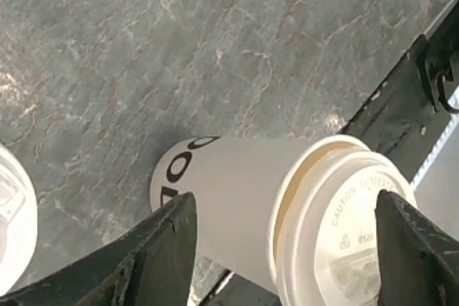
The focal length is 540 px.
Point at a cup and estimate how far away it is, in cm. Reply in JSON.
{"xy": [284, 206], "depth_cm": 23.4}
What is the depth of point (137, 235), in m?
0.107
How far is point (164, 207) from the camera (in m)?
0.127
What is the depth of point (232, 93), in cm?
34.7
